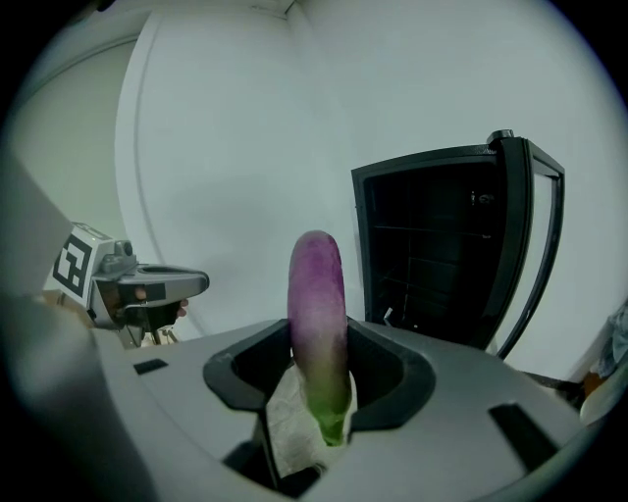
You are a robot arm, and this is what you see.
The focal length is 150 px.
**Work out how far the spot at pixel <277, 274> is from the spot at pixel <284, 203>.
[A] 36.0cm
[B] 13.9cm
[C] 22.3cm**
A

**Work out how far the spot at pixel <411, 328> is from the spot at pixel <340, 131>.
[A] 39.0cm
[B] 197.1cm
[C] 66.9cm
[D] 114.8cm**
D

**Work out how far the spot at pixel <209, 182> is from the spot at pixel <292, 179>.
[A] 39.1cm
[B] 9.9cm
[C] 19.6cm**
A

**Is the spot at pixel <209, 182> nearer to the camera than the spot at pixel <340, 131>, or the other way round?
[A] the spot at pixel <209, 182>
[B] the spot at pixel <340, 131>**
A

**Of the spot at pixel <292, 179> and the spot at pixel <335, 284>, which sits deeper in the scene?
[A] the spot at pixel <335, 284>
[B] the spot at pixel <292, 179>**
B

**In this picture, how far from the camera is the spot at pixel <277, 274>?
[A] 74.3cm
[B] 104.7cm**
A

